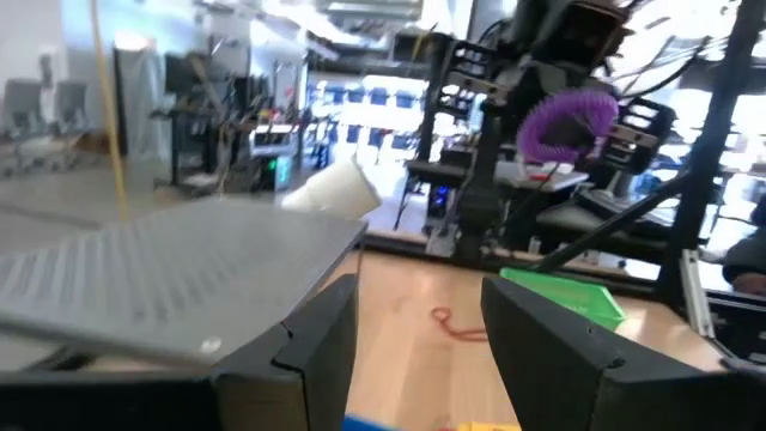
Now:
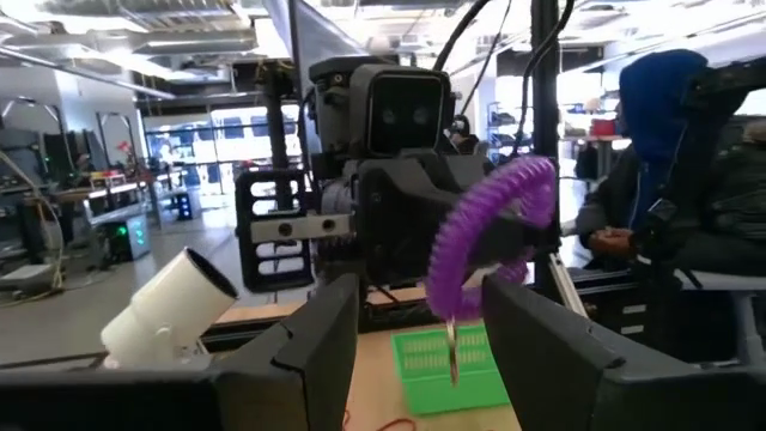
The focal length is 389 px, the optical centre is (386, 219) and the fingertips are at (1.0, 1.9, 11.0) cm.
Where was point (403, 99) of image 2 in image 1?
[584, 26]
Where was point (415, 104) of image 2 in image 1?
[591, 32]
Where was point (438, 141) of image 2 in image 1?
[595, 65]
